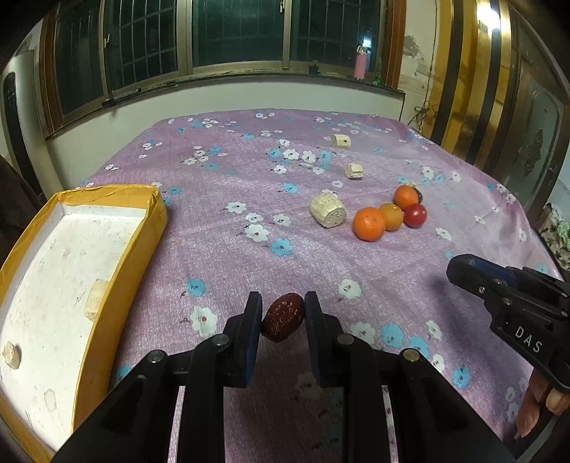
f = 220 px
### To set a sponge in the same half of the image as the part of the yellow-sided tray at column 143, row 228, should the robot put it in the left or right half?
Left.

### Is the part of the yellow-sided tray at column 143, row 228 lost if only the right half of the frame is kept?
Yes.

